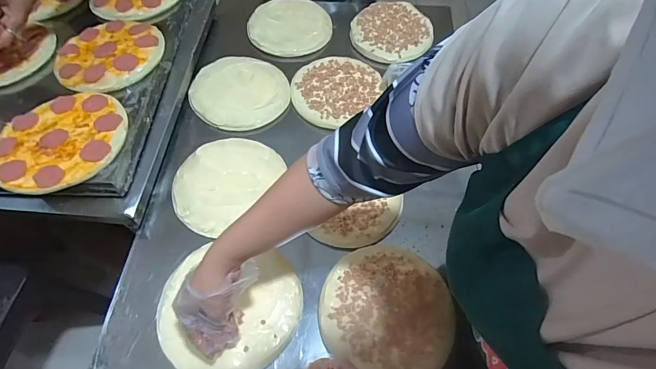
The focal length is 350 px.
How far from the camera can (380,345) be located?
488 millimetres

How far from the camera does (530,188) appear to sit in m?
0.22

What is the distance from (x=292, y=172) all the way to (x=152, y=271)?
0.33 m

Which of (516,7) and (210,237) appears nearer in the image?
(516,7)

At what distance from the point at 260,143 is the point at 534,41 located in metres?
0.54

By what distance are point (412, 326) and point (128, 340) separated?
0.41 metres

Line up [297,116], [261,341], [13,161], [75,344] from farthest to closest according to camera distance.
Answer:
[75,344]
[297,116]
[13,161]
[261,341]

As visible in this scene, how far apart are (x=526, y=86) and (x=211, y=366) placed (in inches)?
18.85

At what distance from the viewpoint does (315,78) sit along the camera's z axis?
2.568ft

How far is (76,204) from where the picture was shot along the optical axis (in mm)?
558

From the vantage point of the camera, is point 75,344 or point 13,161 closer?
point 13,161

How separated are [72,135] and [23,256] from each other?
58.9cm

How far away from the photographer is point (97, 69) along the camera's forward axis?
0.64 m

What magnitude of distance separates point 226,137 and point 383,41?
1.426 ft

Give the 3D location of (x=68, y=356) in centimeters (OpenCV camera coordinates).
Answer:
(-81.4, 54.1, 108.0)

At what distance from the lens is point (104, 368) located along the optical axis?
1.544 feet

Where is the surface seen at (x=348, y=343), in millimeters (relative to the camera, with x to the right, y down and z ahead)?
(28, 222, 485)

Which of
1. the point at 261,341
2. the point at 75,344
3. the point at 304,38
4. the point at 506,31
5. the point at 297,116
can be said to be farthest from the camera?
the point at 75,344

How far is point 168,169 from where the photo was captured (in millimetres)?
655

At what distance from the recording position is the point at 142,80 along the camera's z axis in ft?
2.16

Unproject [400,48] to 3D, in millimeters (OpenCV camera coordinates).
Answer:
(168, -317, 835)

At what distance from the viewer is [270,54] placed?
840 mm

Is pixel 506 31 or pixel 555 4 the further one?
pixel 506 31
